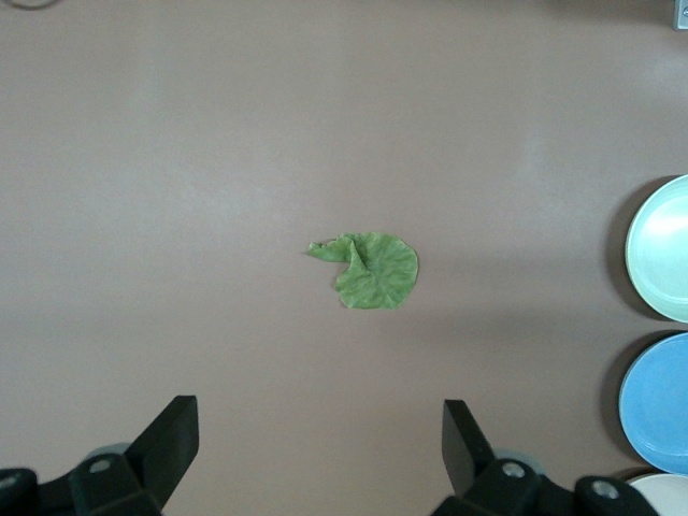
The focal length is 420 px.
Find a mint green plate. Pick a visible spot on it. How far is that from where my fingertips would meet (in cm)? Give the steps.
Where the fingertips would meet: pixel (321, 420), depth ≈ 16.4 cm
Mint green plate: pixel (658, 233), depth ≈ 55.1 cm
Ahead = object depth − fingertip depth = 55.1 − 16.4 = 38.7 cm
Right of the fingertips ≈ 42.6 cm
Down from the fingertips ≈ -10.1 cm
Distance = √(ahead² + right² + down²) = √(38.7² + 42.6² + (-10.1)²) = 58.4 cm
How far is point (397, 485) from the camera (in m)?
0.585
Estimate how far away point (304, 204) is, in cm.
55.9
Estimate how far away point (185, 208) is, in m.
0.559
